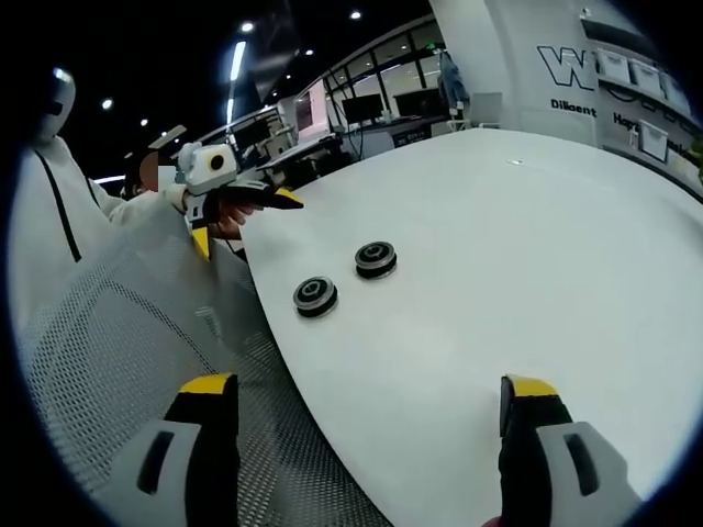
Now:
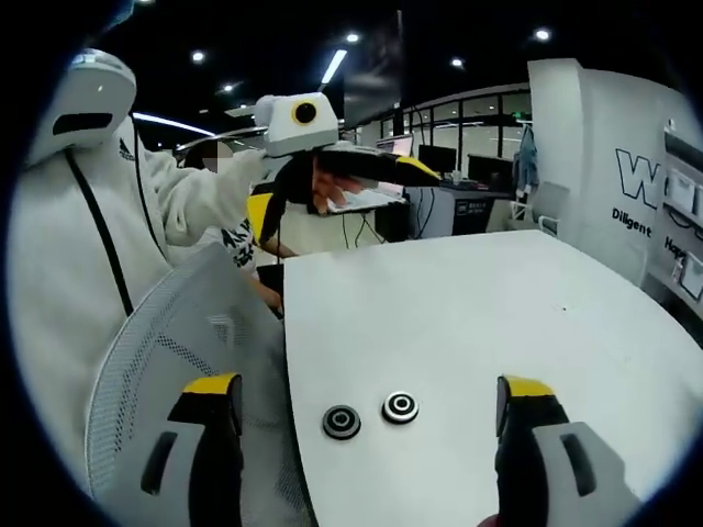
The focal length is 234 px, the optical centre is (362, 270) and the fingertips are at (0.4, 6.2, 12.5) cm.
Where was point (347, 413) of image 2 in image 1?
[318, 281]
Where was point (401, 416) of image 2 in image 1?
[376, 263]
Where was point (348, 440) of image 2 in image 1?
[325, 313]
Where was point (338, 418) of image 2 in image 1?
[309, 289]
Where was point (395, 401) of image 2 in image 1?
[366, 251]
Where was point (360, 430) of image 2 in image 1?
[336, 296]
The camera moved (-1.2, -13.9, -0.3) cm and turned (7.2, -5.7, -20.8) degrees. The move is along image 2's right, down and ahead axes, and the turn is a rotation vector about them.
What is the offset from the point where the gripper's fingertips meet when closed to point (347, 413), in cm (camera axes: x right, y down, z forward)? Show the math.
In image 1: (318, 281)
Lens distortion: too large to triangulate
Estimated depth ≈ 23.5 cm
Right of the camera ≈ -1.7 cm
Down from the camera ≈ 16.6 cm
Offset = (right, down, depth) − fingertips = (-1.7, 16.6, 23.5) − (0.4, 6.2, 12.5) = (-2.1, 10.4, 11.0) cm
Is that point where the fingertips would close? no
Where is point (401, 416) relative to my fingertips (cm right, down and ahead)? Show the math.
In image 1: (376, 263)
Lens distortion: too large to triangulate
Estimated depth ≈ 22.9 cm
Right of the camera ≈ 4.5 cm
Down from the camera ≈ 16.9 cm
Offset = (right, down, depth) − fingertips = (4.5, 16.9, 22.9) − (0.4, 6.2, 12.5) = (4.1, 10.7, 10.4) cm
Is that point where the fingertips would close? no
